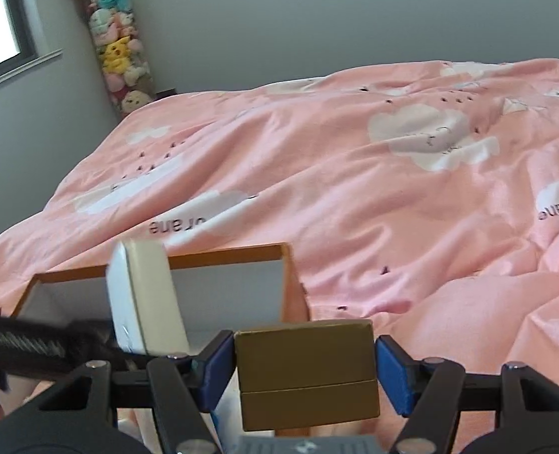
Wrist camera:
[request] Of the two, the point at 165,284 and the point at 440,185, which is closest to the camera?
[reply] The point at 165,284
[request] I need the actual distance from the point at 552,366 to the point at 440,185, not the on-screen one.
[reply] 32.2 centimeters
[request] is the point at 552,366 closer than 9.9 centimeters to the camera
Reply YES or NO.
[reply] NO
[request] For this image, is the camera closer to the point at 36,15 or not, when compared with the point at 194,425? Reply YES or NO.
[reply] NO
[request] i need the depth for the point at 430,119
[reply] 56.0 centimeters
